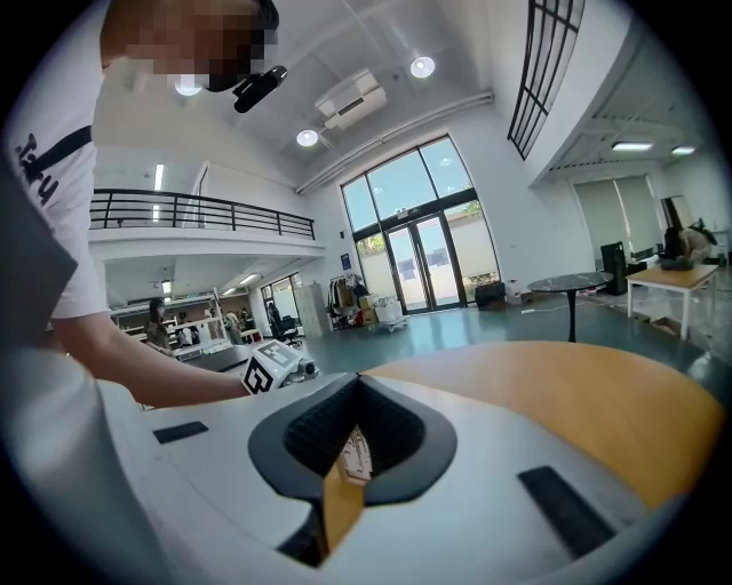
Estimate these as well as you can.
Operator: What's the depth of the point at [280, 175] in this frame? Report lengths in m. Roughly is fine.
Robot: Roughly 4.40 meters from the viewpoint.
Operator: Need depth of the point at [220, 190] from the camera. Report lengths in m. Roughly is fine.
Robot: 3.02 meters from the camera.
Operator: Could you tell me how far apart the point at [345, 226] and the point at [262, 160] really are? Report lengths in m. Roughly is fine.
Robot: My estimate is 3.16 meters.
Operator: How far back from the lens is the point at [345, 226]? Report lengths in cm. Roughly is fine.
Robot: I'd estimate 480 centimeters.
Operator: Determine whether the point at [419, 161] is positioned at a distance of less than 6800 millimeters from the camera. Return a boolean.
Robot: true
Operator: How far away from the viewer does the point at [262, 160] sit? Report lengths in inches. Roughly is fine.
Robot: Depth: 150 inches.
